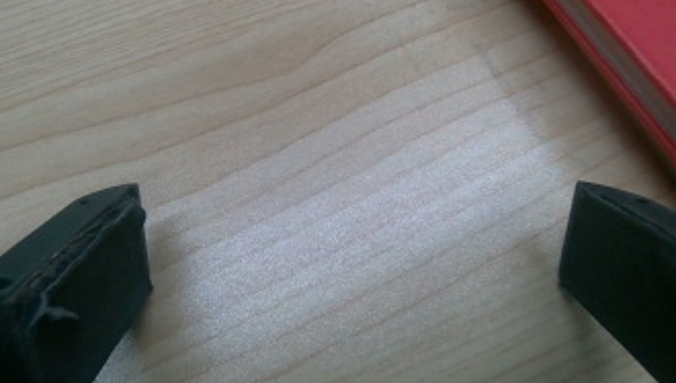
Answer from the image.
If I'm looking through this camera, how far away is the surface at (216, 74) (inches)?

about 4.6 in

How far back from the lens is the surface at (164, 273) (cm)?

about 9.8 cm

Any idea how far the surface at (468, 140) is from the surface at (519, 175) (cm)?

about 1.5 cm

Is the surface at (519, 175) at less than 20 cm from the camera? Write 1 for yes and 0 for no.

1

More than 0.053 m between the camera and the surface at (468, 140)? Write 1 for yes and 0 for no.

1

